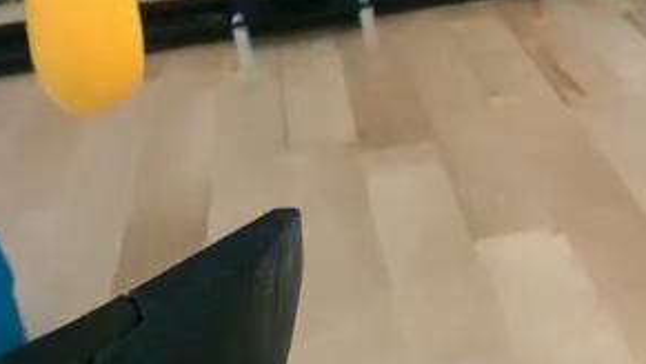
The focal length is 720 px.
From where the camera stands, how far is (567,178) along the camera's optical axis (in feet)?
1.325

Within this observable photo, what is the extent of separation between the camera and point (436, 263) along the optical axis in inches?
14.54

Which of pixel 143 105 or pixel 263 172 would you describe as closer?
pixel 263 172

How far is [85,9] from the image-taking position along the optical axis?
0.675 ft

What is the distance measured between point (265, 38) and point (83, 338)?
1.859 ft

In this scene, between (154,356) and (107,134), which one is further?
(107,134)

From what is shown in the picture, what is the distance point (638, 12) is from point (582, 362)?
37.2 cm

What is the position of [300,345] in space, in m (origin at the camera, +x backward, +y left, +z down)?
(-0.341, 0.009, 0.074)

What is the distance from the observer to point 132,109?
0.553m

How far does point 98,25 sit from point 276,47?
40.1 centimetres

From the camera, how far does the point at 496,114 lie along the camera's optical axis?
0.470 m

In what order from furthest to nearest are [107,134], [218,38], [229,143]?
[218,38], [107,134], [229,143]

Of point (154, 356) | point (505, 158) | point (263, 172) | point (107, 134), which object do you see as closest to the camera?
point (154, 356)

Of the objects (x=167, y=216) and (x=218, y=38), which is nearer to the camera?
(x=167, y=216)

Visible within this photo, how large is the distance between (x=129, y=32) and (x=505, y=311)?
212 mm

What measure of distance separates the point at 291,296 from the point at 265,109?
0.428 meters

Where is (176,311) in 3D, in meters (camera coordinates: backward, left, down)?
(-0.074, 0.014, 0.012)

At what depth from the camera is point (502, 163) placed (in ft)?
1.397

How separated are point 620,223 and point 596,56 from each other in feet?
0.623

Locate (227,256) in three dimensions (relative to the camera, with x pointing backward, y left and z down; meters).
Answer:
(-0.088, 0.011, 0.009)

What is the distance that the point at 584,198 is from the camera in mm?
387

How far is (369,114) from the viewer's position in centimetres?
49.5

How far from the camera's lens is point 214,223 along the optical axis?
42.7cm
